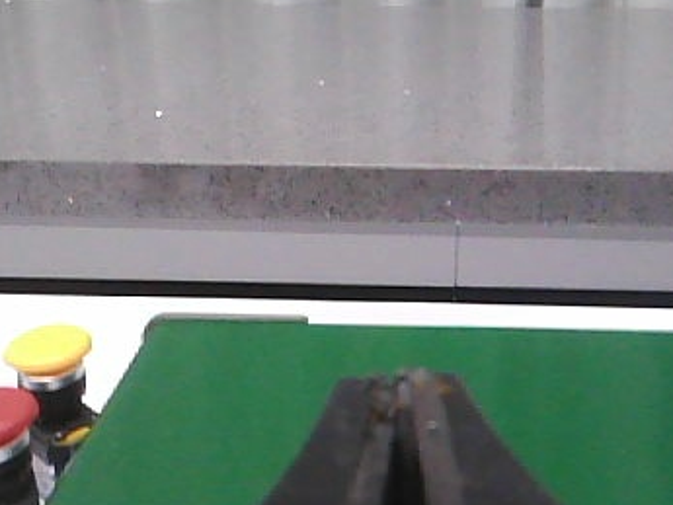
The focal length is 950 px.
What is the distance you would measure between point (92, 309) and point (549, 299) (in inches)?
11.88

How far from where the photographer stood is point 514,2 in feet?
3.594

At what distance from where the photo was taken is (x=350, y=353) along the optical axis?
1.444 ft

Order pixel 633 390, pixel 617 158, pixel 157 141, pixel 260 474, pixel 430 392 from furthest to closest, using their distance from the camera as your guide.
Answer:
pixel 157 141 → pixel 617 158 → pixel 633 390 → pixel 260 474 → pixel 430 392

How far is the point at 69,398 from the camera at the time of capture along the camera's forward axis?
0.446 meters

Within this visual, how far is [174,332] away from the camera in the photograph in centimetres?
46.4

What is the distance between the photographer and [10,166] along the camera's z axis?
2.039 ft

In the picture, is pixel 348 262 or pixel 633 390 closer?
pixel 633 390

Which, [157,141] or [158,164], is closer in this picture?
[158,164]

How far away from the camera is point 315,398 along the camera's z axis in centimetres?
40.7

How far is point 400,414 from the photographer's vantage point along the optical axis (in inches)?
4.44

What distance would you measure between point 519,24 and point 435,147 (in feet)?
1.501

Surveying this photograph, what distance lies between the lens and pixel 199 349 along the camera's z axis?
0.448 metres

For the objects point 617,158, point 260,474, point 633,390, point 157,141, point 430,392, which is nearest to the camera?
point 430,392

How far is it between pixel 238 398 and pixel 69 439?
3.53 inches

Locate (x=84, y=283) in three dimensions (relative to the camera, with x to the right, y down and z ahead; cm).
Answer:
(-17.1, 2.1, 66.6)

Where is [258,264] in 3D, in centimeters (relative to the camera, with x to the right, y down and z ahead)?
(-5.2, 0.8, 64.6)

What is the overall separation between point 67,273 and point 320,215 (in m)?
0.183

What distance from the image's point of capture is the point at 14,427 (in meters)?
0.386

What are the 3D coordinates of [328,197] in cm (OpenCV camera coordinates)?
(-0.5, -3.5, 61.1)

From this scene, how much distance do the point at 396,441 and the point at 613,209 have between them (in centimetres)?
51.6

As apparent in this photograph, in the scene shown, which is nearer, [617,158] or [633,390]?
[633,390]

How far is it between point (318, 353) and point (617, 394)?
13.3 cm
